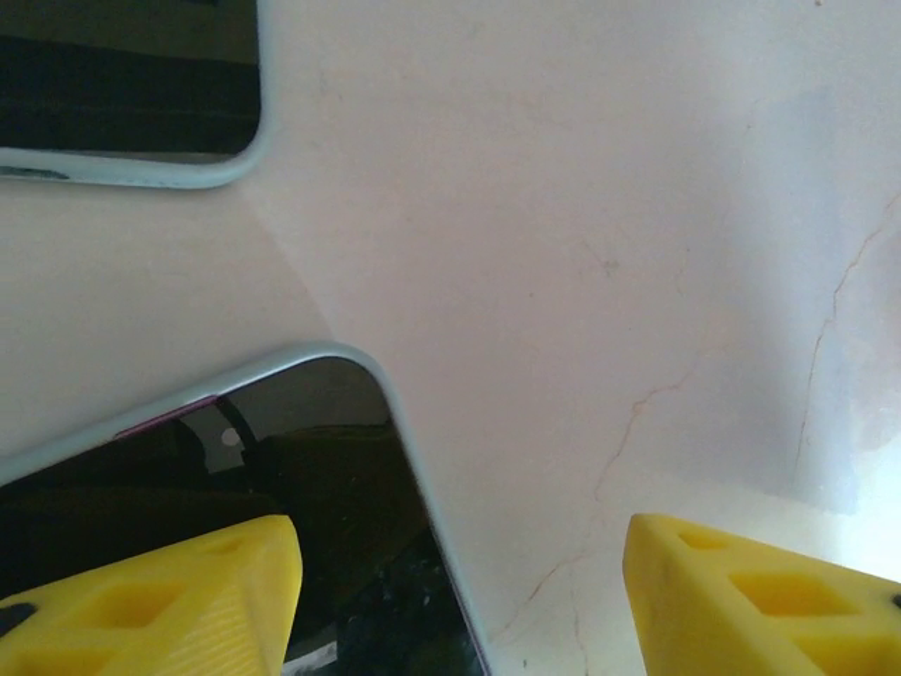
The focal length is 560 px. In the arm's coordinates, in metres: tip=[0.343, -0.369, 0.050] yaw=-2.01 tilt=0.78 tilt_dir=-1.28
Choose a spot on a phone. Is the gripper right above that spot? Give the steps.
Phone: at (299, 435)
Where the gripper would land: (385, 510)
Gap right in the picture ≈ -0.018 m
Gap up in the picture ≈ 0.017 m
Picture right, in the arm's axes = (cos(yaw), sin(yaw)) = (cos(-2.01), sin(-2.01)) = (-0.425, -0.905)
Picture up, in the arm's axes = (-sin(yaw), cos(yaw)) = (0.905, -0.425)
Move = gap right · picture right + gap up · picture up = -0.018 · (-0.425, -0.905) + 0.017 · (0.905, -0.425) = (0.023, 0.009) m
Target = tip + move = (0.343, -0.369) + (0.023, 0.009) = (0.366, -0.360) m
Distance to move = √(0.023² + 0.009²) = 0.025 m
Lined up (within 0.02 m)? 0.025 ≥ 0.02, so no
